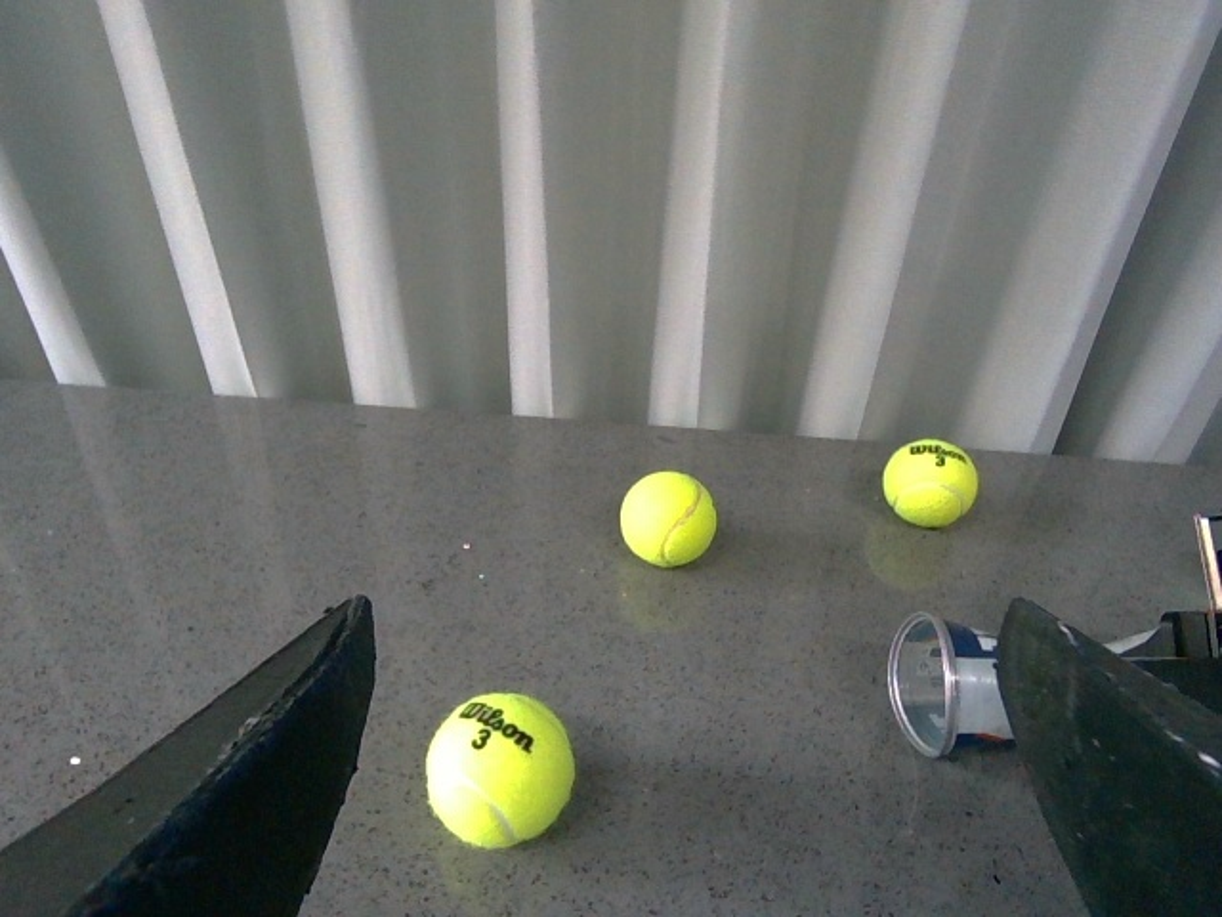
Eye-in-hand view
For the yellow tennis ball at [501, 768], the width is 6.6 centimeters.
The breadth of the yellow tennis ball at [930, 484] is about 6.7 centimeters.
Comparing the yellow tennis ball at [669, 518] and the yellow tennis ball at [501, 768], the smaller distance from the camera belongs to the yellow tennis ball at [501, 768].
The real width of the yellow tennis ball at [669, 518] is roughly 6.5 centimeters.
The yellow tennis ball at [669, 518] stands 6.1 centimeters high.
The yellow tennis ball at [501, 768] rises 6.0 centimeters from the table.
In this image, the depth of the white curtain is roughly 61.8 centimeters.
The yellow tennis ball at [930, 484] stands 6.0 centimeters high.
